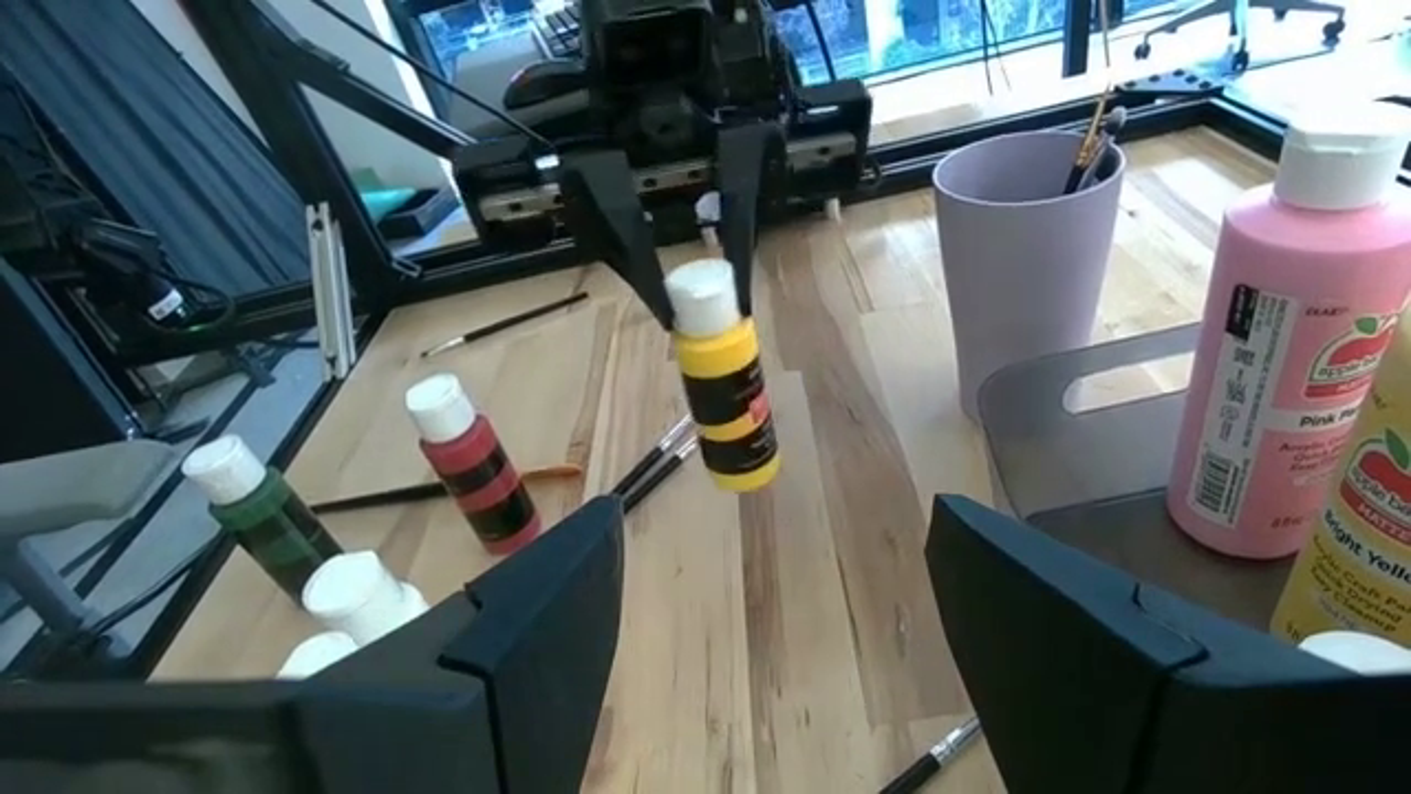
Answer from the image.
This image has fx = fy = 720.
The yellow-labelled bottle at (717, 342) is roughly 3.1 cm across.
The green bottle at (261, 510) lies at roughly 33.7 cm from the camera.
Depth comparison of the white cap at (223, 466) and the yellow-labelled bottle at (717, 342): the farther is the white cap.
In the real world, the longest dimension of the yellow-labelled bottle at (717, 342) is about 10.0 cm.
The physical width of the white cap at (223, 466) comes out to 3.0 cm.
